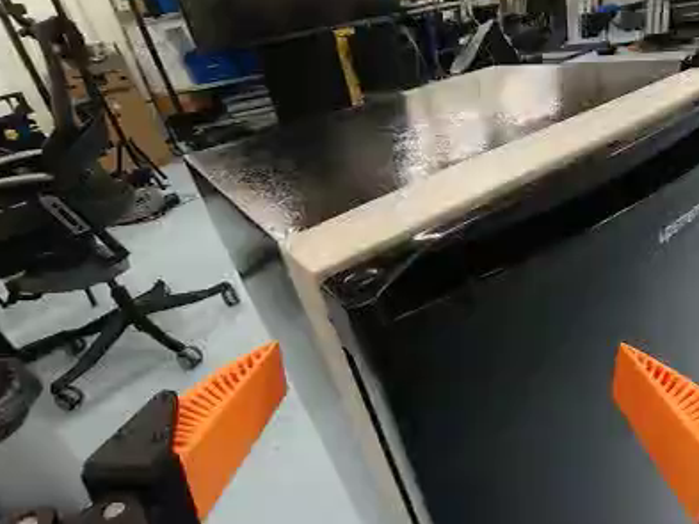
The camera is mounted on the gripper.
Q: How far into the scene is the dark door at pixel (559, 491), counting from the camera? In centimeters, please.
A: 26.7
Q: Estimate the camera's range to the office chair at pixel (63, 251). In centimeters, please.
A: 132.8
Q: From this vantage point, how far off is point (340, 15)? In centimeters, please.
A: 314.5
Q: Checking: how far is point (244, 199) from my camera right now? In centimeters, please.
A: 28.2
